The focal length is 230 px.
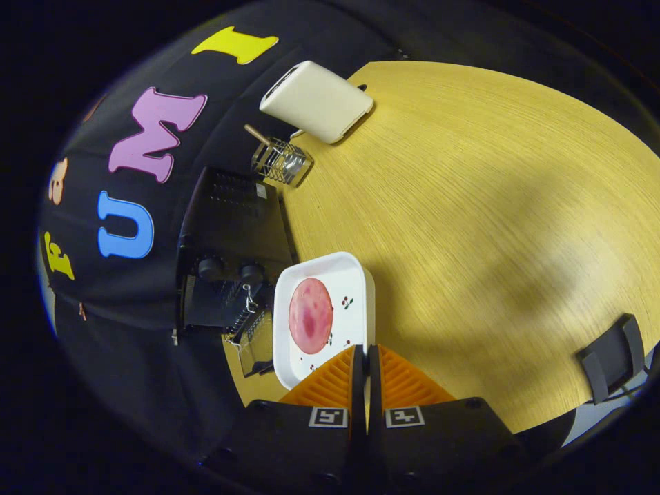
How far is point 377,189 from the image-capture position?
270 millimetres

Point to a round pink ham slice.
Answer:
(311, 315)

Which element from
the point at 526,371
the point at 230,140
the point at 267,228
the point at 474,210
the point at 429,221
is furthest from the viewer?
the point at 230,140

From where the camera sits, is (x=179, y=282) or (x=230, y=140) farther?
(x=230, y=140)

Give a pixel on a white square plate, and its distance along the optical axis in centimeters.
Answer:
(351, 275), 18.9 centimeters

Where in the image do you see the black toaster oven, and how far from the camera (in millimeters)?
(226, 248), 285 millimeters

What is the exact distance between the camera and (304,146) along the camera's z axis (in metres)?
0.48

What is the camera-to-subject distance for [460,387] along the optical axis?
13.7 centimetres

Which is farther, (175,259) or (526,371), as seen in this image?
(175,259)

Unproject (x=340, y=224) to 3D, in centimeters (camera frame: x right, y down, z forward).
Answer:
(1.4, -3.6, 31.1)

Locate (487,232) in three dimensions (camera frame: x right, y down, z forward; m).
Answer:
(0.130, -0.016, 0.156)

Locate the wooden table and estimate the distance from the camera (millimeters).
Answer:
(489, 227), 155 millimeters

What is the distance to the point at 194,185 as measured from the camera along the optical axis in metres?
0.69

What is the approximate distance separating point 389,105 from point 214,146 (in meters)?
0.60

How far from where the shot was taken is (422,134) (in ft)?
0.75

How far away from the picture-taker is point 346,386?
0.09m

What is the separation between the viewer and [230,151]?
654mm

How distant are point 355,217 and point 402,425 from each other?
267mm

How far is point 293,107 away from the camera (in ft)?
0.88

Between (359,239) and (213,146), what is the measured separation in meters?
0.67

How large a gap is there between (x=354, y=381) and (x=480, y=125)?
283mm
